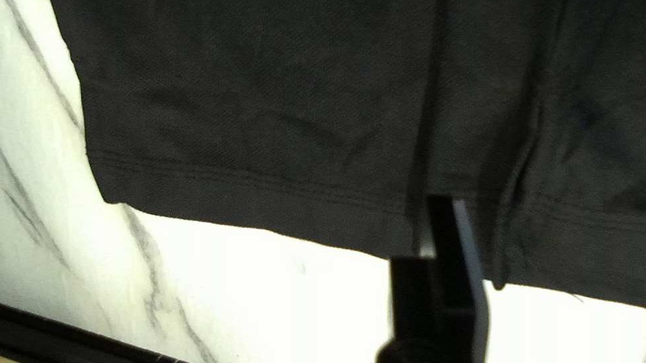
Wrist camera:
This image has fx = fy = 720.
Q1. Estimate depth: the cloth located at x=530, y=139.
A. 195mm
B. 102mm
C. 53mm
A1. A

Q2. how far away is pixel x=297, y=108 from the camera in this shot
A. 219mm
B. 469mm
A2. A

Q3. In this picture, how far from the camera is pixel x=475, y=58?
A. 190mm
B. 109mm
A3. A

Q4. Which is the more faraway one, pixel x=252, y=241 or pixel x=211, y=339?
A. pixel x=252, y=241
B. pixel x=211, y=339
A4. B

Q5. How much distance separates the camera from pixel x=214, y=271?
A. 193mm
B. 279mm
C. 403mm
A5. B

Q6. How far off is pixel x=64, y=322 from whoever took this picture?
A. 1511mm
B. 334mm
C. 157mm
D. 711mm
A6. B

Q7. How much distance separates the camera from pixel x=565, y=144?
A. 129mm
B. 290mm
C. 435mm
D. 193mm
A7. D

